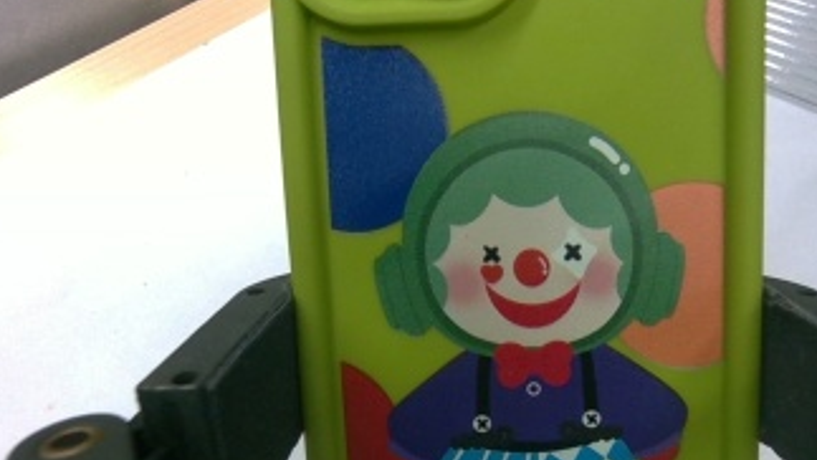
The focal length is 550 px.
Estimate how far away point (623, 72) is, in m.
0.07
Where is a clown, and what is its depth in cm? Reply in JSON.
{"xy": [534, 261], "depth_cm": 7.5}
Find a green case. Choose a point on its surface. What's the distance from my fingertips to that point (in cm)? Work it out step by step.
Where the fingertips would meet: at (527, 297), depth ~ 11.2 cm
Green case: at (519, 112), depth ~ 7.2 cm
Forward = object depth - fingertip depth = 7.2 - 11.2 = -4.0 cm
Right of the fingertips ~ -0.5 cm
Down from the fingertips ~ -2.7 cm
Total distance = sqrt(forward**2 + right**2 + down**2) = sqrt((-4.0)**2 + (-0.5)**2 + (-2.7)**2) = 4.9 cm
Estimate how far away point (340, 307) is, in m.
0.08
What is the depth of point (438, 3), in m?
0.07
